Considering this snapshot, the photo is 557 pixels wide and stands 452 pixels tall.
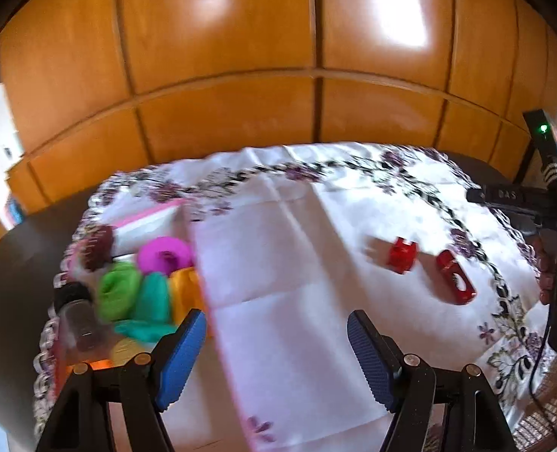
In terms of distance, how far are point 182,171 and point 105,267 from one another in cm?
22.8

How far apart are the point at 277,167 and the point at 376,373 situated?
362 millimetres

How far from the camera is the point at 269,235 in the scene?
274 mm

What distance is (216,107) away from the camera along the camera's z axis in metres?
0.43

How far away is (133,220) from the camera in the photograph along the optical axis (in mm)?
268

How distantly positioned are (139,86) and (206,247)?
382mm

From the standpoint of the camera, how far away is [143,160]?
46.1 cm

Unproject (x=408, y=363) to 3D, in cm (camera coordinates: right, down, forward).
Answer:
(4.7, 4.8, 6.3)

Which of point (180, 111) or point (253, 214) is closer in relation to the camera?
point (253, 214)

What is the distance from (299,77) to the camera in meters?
0.41

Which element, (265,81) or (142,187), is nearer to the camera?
(142,187)

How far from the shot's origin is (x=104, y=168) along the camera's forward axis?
0.44m

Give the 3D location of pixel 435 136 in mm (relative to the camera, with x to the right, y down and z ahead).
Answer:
(465, -281, 544)

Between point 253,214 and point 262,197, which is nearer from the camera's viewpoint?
point 253,214

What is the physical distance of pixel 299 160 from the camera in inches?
16.19

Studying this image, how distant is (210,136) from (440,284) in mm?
494

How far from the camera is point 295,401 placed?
0.465 ft

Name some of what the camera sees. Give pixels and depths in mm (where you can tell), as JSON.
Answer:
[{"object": "white embroidered tablecloth", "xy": [297, 250], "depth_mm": 258}, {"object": "magenta ring", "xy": [165, 254]}, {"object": "pink-walled box", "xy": [212, 401], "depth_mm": 139}, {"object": "black cap", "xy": [73, 293]}]
